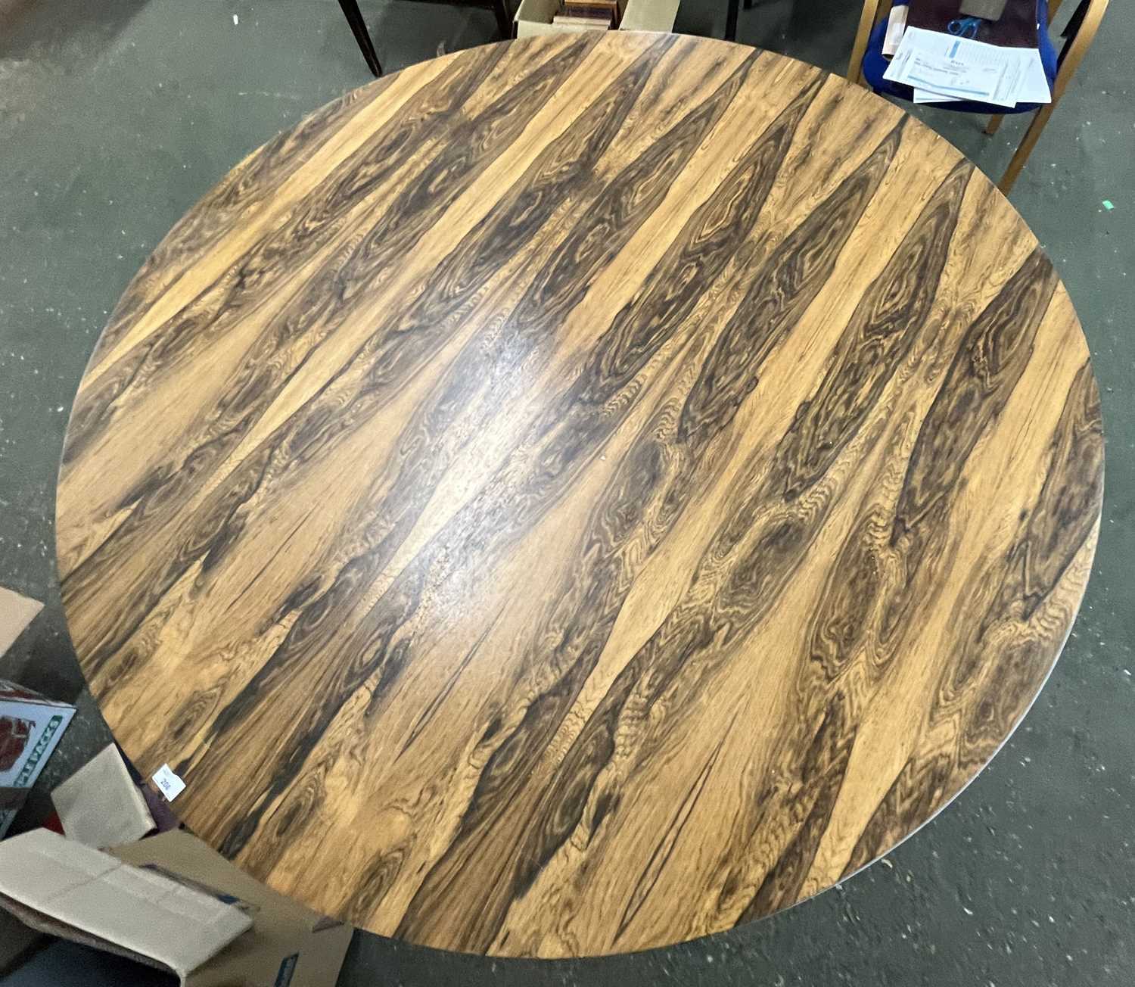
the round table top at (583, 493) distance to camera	1.31 metres
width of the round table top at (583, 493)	1.29 metres
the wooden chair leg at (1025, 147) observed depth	1.85 metres
